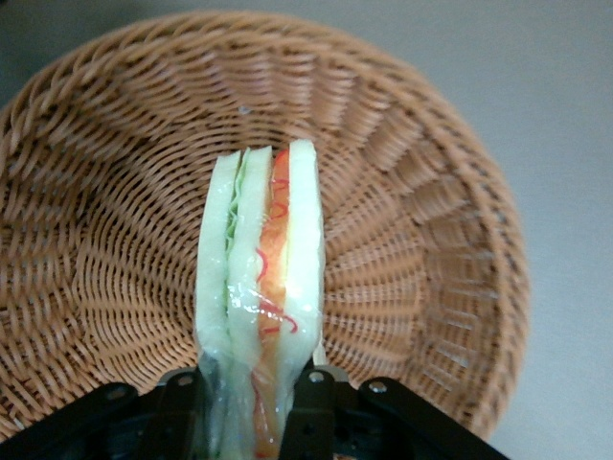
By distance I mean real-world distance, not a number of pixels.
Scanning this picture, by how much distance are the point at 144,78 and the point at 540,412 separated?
319 mm

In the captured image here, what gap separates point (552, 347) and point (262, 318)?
0.713 ft

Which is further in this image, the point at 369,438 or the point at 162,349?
the point at 162,349

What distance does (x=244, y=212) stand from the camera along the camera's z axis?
15.5 cm

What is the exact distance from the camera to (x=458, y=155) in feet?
0.552

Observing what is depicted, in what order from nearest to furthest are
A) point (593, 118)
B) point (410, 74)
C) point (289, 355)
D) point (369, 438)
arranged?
point (369, 438), point (289, 355), point (410, 74), point (593, 118)

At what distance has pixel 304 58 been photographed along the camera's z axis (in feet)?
0.552

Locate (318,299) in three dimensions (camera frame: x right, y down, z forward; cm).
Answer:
(0.3, 2.3, 13.5)

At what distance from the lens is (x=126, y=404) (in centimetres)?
10.4

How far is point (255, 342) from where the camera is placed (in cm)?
12.7

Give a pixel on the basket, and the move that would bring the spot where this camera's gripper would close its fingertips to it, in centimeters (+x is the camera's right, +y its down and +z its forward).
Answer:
[431, 241], offset (8.2, -4.9, 4.8)

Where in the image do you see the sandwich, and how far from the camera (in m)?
(260, 287), 0.135 m

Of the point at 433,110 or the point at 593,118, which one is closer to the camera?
the point at 433,110

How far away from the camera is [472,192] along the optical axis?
173 mm

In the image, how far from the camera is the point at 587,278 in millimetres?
237

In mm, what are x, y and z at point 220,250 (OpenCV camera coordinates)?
(-35, 6, 148)

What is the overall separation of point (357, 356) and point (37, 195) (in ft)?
0.662

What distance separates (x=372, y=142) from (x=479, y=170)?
5.6 cm

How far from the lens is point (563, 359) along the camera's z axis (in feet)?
0.811
